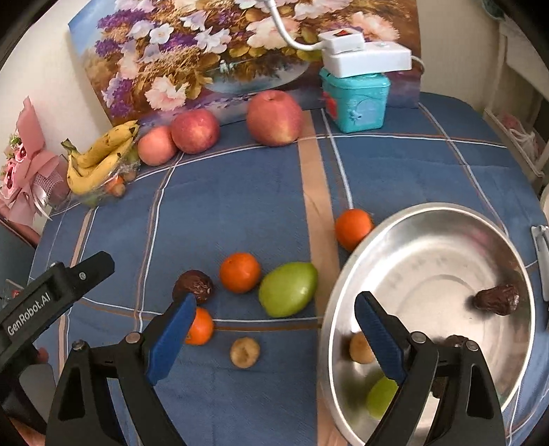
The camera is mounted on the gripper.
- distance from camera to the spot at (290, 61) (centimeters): 25.7
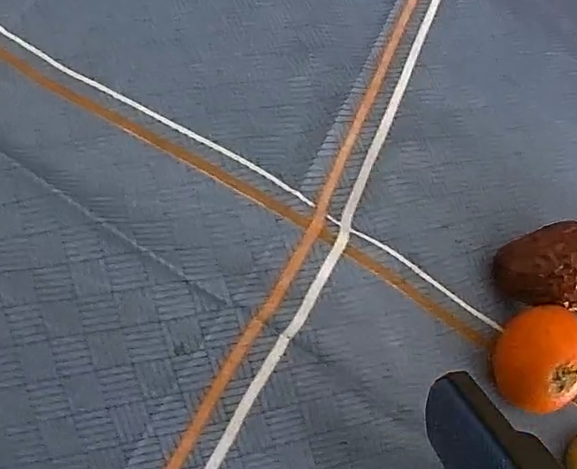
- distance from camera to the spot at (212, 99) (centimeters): 17.3
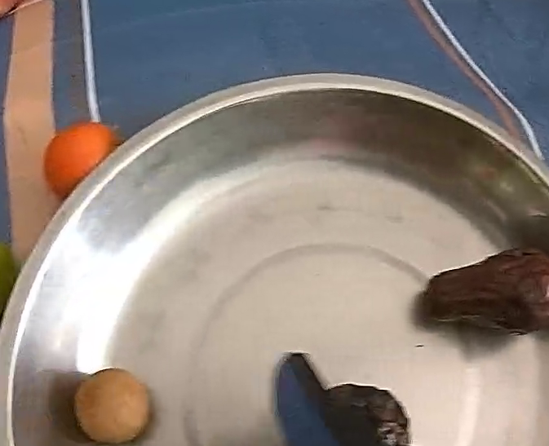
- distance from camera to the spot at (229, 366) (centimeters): 17.8
